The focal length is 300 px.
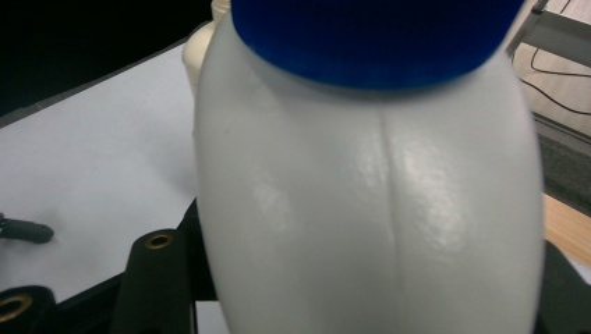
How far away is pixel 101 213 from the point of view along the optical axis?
13.47 inches

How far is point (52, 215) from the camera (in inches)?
13.34

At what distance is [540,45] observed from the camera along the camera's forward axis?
1.290 m

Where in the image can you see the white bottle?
(370, 209)

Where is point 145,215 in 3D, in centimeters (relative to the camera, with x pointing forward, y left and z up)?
(34.3, 16.9, -5.5)

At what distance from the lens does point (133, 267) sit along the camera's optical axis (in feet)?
0.218

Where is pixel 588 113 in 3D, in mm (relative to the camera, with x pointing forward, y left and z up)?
(1420, -1385, 250)

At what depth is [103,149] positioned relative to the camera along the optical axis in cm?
39.8

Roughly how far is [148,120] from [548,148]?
1540 mm

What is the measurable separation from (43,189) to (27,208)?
0.025 m

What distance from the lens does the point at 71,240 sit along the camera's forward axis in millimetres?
322

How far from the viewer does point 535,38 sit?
127.6cm

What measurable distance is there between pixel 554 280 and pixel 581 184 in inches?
60.28

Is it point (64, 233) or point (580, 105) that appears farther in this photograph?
point (580, 105)

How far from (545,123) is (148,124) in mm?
1655

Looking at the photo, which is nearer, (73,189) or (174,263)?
(174,263)

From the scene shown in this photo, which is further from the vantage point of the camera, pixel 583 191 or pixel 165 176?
pixel 583 191

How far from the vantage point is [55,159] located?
38.5 centimetres
